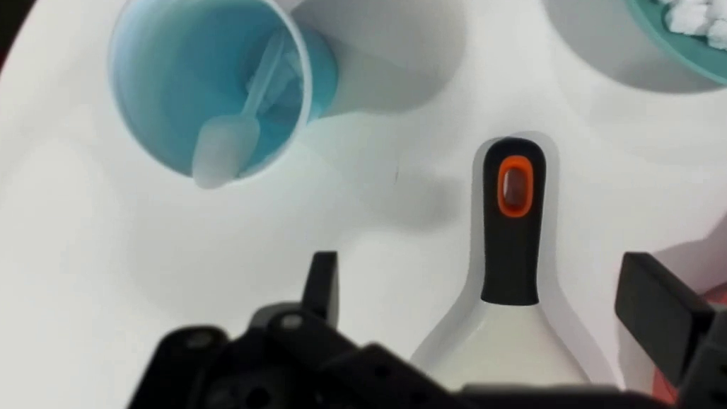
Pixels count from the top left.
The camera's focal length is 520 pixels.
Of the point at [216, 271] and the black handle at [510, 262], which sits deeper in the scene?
the point at [216, 271]

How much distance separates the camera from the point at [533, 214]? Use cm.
~32.5 cm

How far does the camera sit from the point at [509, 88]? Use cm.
~32.5 cm

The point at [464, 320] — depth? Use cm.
~36.1 cm

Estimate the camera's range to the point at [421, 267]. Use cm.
~37.0 cm

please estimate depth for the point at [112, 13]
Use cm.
~36.2 cm

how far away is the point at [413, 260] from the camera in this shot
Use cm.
~37.0 cm

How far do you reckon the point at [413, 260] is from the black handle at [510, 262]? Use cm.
~7.0 cm

